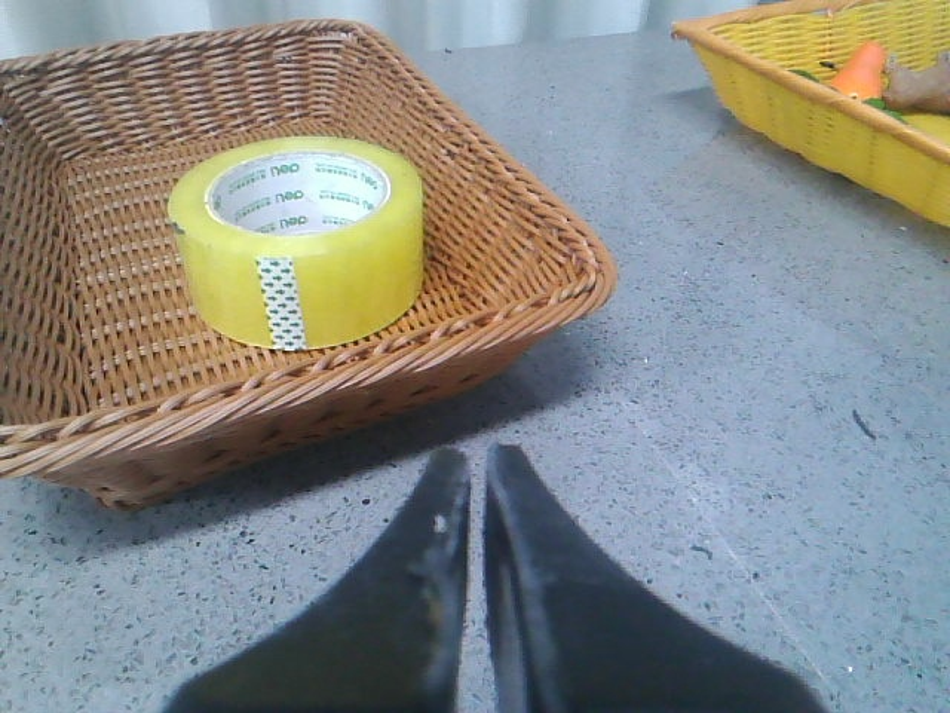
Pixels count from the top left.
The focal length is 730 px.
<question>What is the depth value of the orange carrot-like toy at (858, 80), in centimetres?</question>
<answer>53.2 centimetres</answer>
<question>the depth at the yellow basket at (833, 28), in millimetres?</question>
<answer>562 millimetres</answer>
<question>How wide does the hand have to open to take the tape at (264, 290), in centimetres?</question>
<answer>10.2 centimetres</answer>
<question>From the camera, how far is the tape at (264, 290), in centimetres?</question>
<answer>30.0 centimetres</answer>
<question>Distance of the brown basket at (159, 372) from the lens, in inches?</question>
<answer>12.2 inches</answer>
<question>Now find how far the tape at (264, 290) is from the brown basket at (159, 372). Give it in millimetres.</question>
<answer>58 millimetres</answer>
